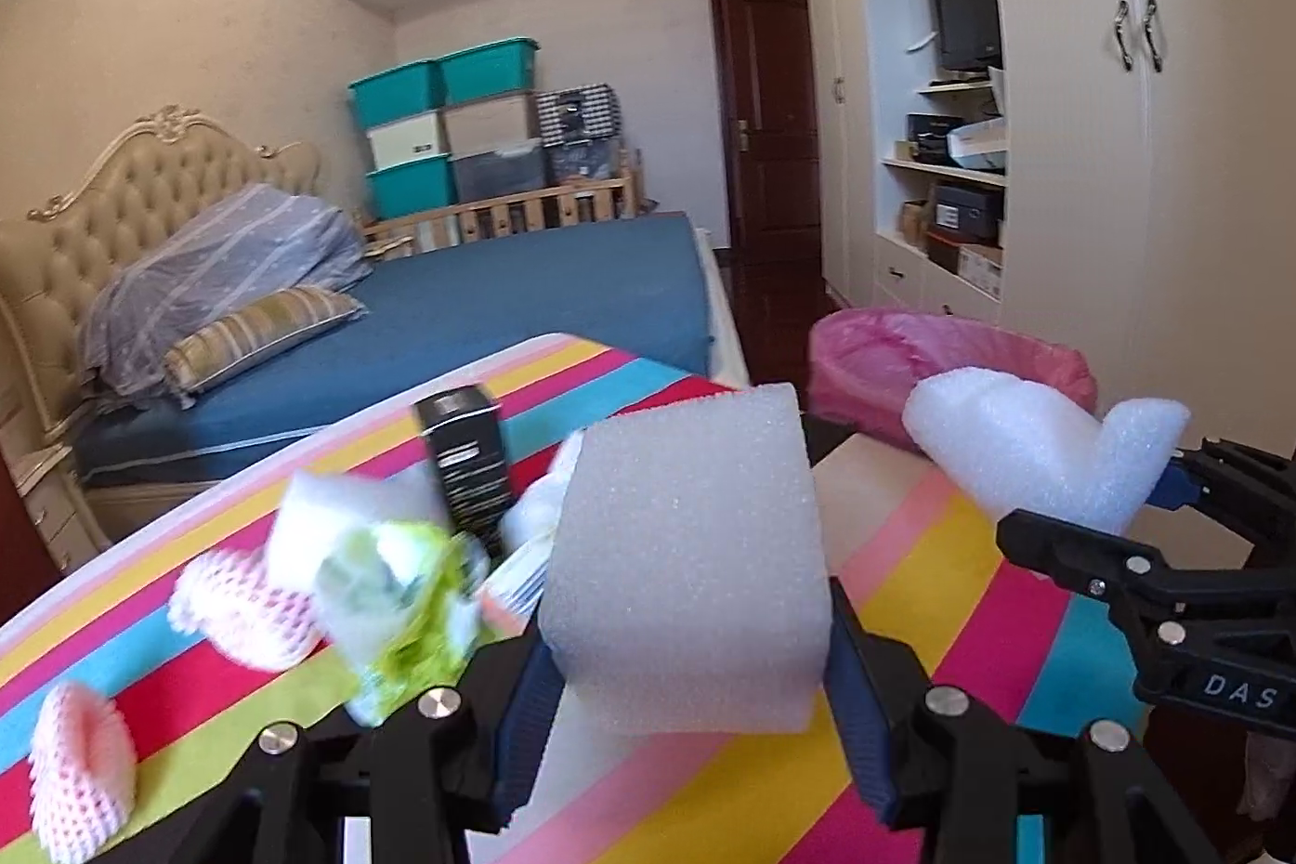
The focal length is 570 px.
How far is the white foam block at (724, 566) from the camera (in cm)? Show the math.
Actual size ≈ 5.1 cm
Opposite edges: (544, 590), (824, 553)
Size in the image = √((824 - 544)² + (590 - 553)²) = 282 px
Depth = focal length × actual size / size in the image = 570 × 5.1 / 282 = 10.3 cm
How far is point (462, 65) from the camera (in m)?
2.626
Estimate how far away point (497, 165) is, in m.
2.965
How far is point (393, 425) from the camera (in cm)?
44.5
